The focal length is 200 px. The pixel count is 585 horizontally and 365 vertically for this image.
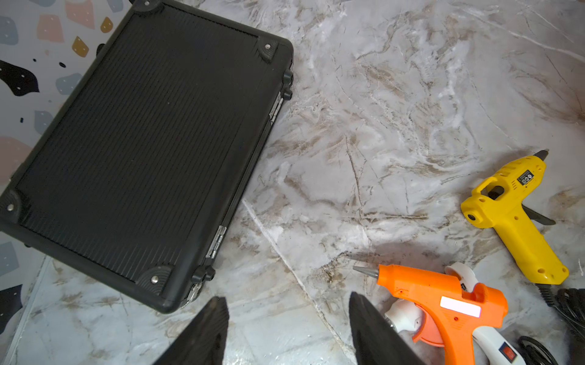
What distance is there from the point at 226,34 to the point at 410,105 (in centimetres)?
26.1

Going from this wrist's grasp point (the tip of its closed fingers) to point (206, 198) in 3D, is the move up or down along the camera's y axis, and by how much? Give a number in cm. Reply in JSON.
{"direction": "up", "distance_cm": 4.2}

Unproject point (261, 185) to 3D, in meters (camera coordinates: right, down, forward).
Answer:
(-0.036, -0.005, 0.264)

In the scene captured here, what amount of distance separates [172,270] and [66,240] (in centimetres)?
10.7

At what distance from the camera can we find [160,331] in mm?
226

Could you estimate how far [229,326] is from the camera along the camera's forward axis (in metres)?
0.227

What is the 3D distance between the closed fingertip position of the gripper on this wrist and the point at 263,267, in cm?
15.3

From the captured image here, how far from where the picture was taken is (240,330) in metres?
0.226

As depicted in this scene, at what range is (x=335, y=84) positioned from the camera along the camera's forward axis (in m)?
0.300

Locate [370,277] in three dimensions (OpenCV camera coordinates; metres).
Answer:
(0.095, 0.096, 0.240)

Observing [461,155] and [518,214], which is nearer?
[518,214]

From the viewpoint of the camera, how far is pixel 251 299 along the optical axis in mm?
233

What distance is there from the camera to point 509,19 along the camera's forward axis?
1.080ft

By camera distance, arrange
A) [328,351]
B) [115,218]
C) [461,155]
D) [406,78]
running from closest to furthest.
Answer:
[115,218] → [328,351] → [461,155] → [406,78]

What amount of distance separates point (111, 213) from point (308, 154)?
0.723 ft

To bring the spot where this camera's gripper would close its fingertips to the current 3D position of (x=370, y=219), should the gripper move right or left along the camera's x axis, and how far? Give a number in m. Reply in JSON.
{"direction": "right", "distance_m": 0.102}

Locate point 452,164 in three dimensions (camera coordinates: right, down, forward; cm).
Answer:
(21.8, -3.2, 27.2)

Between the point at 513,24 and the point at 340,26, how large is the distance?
0.274 metres

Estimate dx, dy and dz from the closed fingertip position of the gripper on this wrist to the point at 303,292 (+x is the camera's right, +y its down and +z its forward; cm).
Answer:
(1.6, 6.0, 14.0)

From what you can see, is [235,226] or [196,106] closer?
[196,106]

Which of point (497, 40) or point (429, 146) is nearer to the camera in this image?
point (429, 146)

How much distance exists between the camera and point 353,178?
0.876 ft

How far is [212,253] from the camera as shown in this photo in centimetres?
21.4

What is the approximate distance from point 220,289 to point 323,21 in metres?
0.395

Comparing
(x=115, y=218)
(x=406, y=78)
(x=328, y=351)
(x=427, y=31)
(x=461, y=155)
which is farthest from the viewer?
(x=427, y=31)

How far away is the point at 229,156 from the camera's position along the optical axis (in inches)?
8.25

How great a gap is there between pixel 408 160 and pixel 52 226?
39.6 centimetres
